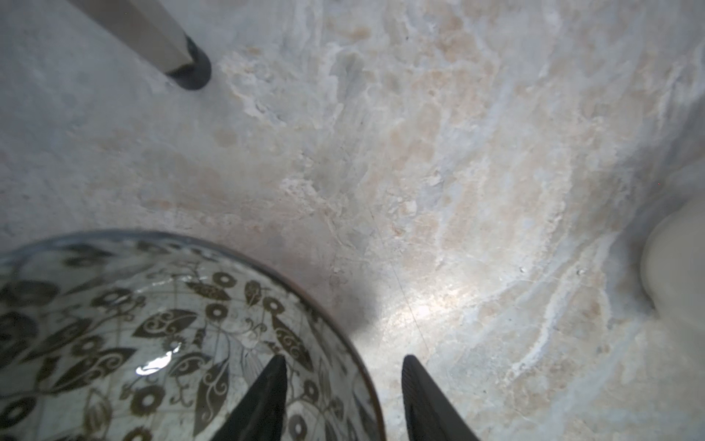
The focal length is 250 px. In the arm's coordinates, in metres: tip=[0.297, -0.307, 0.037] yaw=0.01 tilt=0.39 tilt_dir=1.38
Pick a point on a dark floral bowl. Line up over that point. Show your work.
Dark floral bowl: at (152, 335)
Where the gripper would land: (340, 333)
Gap right in the picture: about -0.074 m
Gap up in the picture: about 0.011 m
Picture right, in the arm's axes = (cos(yaw), sin(yaw)) = (cos(0.01), sin(0.01)) = (1.000, 0.010)
Picture up, in the arm's axes = (-sin(yaw), cos(yaw)) = (-0.010, 1.000)
Move = gap right * picture right + gap up * picture up = -0.074 * (1.000, 0.010) + 0.011 * (-0.010, 1.000) = (-0.074, 0.010) m
New position = tip + move = (0.297, -0.307) + (-0.074, 0.010) = (0.223, -0.297) m
Length of the move = sqrt((-0.074)^2 + 0.010^2) = 0.075 m
Already lined up (within 0.02 m)? 0.075 >= 0.02, so no
